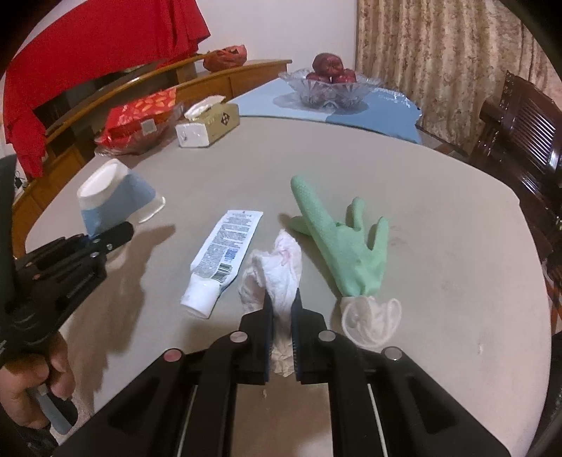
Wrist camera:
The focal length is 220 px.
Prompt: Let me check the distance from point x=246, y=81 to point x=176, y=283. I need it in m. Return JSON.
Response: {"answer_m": 1.226}

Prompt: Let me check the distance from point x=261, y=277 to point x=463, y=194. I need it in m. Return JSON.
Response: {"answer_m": 0.347}

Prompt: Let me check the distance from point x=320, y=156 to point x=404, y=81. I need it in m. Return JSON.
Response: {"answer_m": 2.088}

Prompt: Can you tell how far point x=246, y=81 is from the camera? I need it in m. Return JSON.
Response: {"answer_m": 0.978}

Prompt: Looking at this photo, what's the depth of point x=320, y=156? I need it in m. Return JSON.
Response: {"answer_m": 0.321}

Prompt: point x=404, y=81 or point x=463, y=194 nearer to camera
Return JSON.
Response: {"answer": "point x=463, y=194"}

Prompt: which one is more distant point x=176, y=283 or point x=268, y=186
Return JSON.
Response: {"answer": "point x=268, y=186"}

